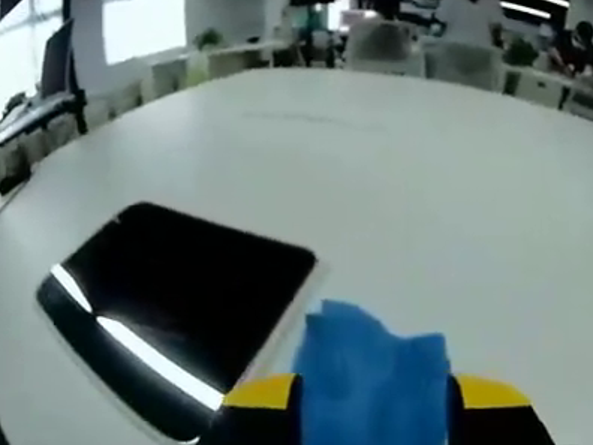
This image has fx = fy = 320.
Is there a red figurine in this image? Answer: no
